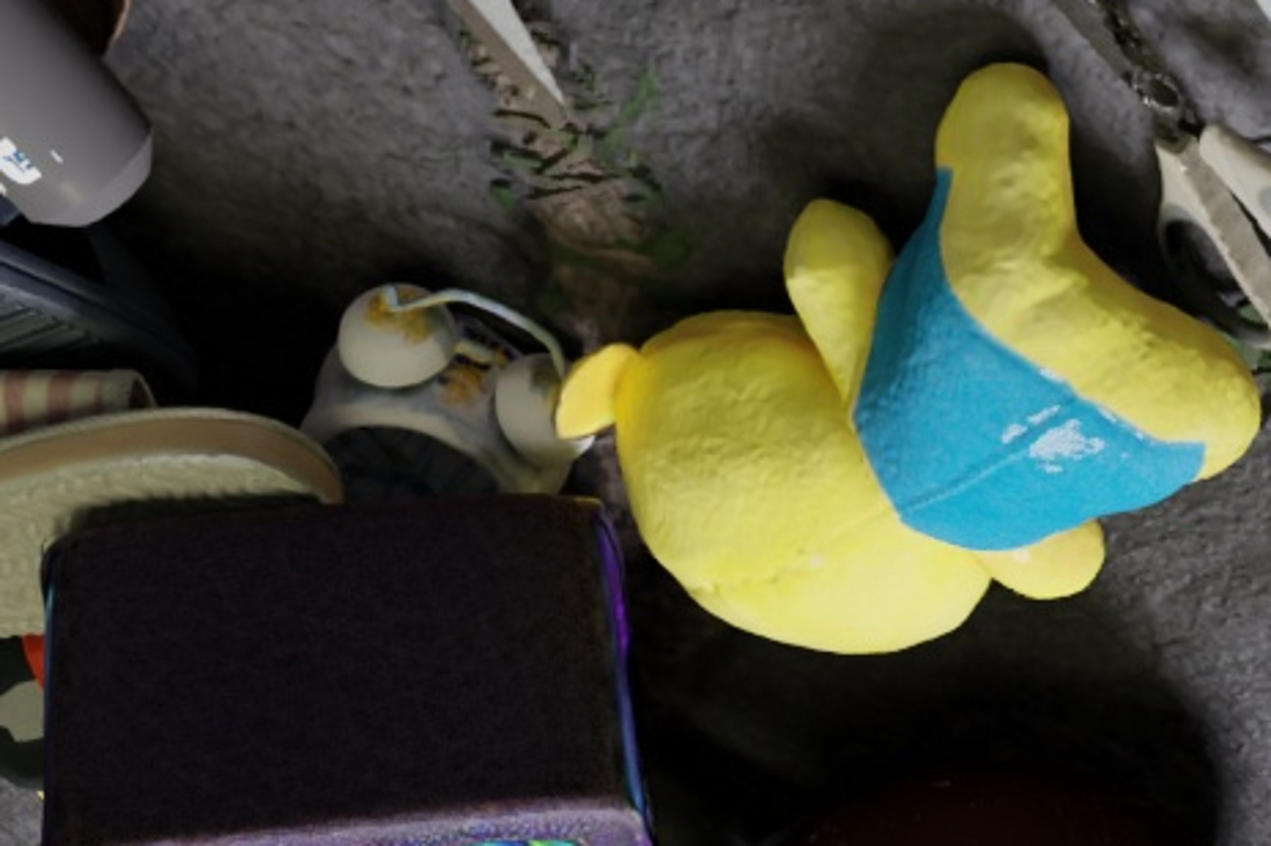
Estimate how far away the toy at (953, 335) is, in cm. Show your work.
Edges: (563, 433), (1048, 78)
True size ≈ 18.0 cm
Size in pixels = √((1048 - 563)² + (433 - 78)²) = 601 px
Focal length ≈ 2510 px
Depth = focal length × true size / size in pixels = 2510 × 18.0 / 601 = 75.2 cm
